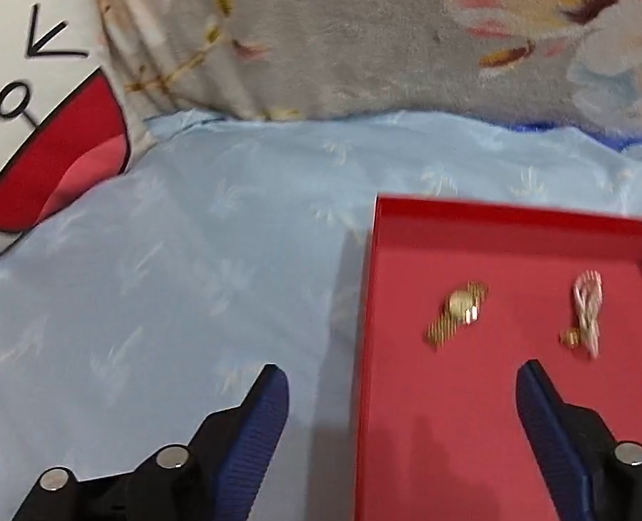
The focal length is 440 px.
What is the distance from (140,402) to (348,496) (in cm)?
13.0

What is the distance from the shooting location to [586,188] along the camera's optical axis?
1.082ft

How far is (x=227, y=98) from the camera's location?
463 millimetres

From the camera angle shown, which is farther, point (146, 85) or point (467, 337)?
point (146, 85)

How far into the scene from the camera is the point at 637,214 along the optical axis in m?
0.315

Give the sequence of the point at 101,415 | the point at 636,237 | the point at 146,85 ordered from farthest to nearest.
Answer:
the point at 146,85 > the point at 636,237 > the point at 101,415

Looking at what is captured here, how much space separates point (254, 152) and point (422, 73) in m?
0.183

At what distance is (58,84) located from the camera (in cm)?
32.8

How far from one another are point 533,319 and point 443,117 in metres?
0.246

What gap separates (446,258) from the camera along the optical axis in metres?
0.312

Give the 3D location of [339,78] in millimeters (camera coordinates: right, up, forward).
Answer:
(14, 186, 426)

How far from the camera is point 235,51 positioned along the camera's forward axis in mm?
416

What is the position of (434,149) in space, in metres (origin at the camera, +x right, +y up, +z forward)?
(0.103, 0.104, 0.390)

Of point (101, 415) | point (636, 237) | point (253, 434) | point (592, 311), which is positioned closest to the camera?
point (253, 434)

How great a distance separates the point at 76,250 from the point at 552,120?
0.481 meters

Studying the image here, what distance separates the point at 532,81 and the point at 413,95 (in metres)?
0.125

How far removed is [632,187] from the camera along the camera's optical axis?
32.0cm

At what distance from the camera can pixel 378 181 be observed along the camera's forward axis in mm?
367

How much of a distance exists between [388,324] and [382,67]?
0.884 feet

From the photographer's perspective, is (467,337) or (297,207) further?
(297,207)

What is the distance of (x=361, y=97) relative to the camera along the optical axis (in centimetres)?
44.1

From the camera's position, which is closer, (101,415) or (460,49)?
(101,415)

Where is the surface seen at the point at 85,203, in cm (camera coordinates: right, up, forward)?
(-22.0, 5.0, 36.3)
